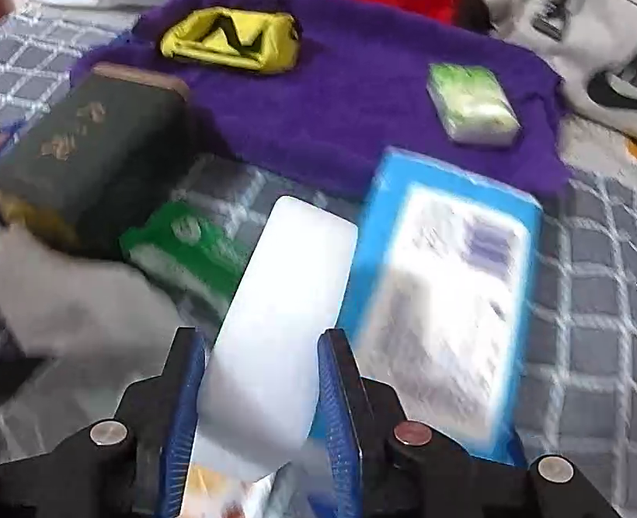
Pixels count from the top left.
### For this image, determine the depth of the spot at [550, 361]. In m, please.
0.249 m

### What depth does the camera see the spot at [315, 110] at? In m, please.
0.344 m

### Measure the spot at [231, 218] to the spot at [65, 26], straight line. In m, please.
0.318 m

### Tell me how far it is between the spot at [185, 26] and the spot at [315, 110]. In m, please.
0.141 m

### Which is at less depth: the spot at [231, 218] or the spot at [63, 40]?
the spot at [231, 218]

### What's the distance from my viewpoint to the spot at [260, 149]? In m, please.
0.290 m

### How far do you reckon the spot at [260, 149] is from the spot at [550, 361]? In m, please.
0.216 m

### What's the distance to the spot at [65, 26] from the camera position? In m, please.
0.402 m

